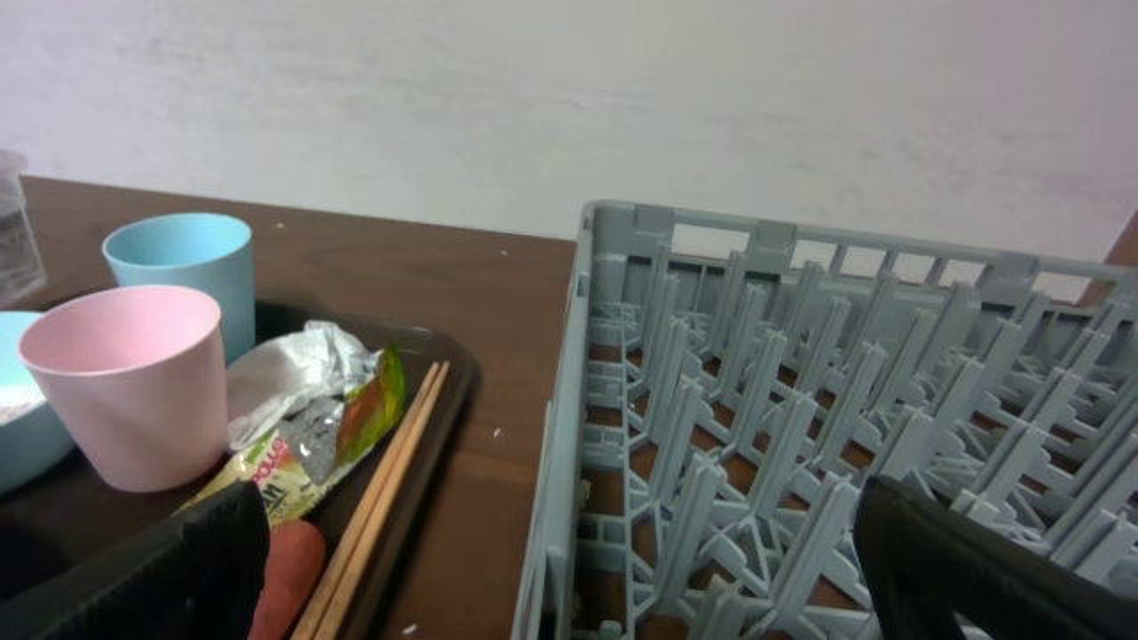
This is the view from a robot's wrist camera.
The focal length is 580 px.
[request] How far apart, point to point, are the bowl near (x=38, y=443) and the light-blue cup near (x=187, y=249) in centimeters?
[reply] I'd say 13 centimetres.
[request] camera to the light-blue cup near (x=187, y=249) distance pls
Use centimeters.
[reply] About 36 centimetres from the camera.
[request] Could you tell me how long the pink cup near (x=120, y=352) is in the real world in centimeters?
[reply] Best guess, 10 centimetres.
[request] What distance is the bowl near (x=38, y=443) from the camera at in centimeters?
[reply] The camera is 28 centimetres from the bowl near (x=38, y=443).
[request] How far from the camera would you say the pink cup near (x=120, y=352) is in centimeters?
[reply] Somewhere near 29 centimetres.
